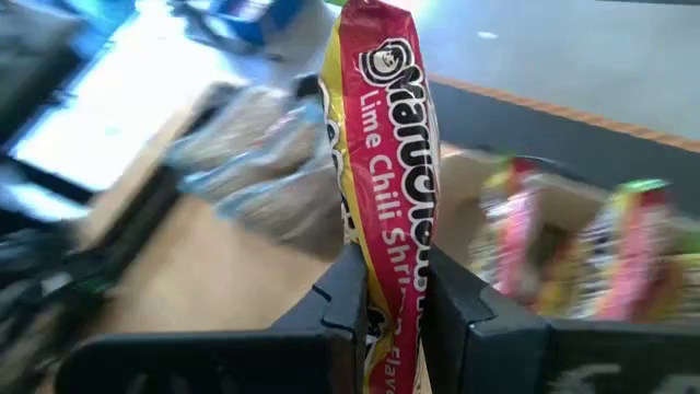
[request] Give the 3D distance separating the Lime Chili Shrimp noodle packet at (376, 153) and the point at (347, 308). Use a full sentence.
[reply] A string stretched from the Lime Chili Shrimp noodle packet at (376, 153) to the point at (347, 308) would measure 41 mm.
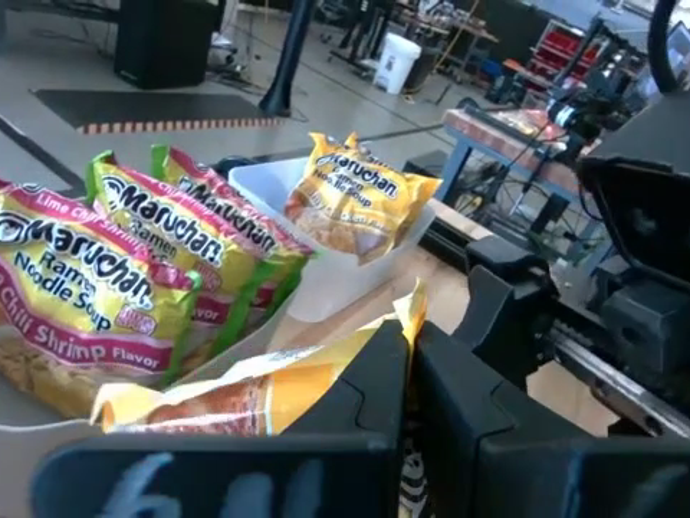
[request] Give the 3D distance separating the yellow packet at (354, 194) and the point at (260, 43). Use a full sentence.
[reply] A string stretched from the yellow packet at (354, 194) to the point at (260, 43) would measure 4778 mm.
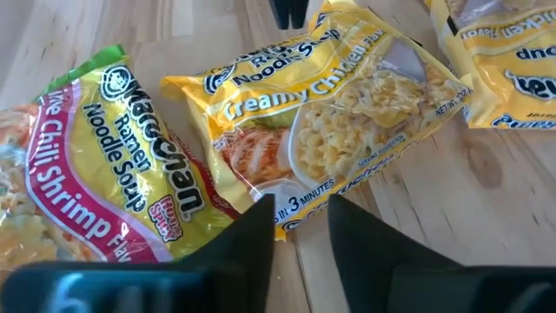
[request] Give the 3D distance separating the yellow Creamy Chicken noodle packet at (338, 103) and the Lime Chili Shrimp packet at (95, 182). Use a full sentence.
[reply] A string stretched from the yellow Creamy Chicken noodle packet at (338, 103) to the Lime Chili Shrimp packet at (95, 182) would measure 115 mm.
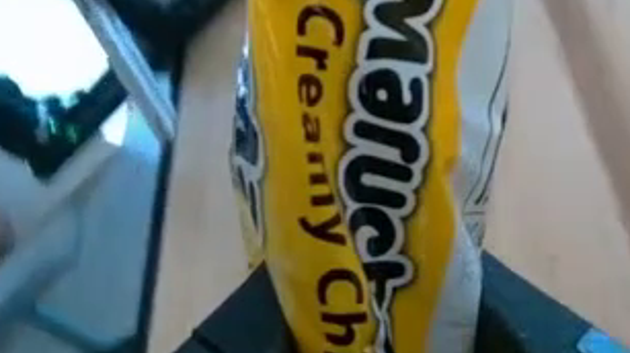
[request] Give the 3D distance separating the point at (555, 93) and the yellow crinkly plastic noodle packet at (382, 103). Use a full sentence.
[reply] A string stretched from the point at (555, 93) to the yellow crinkly plastic noodle packet at (382, 103) would measure 226 mm.
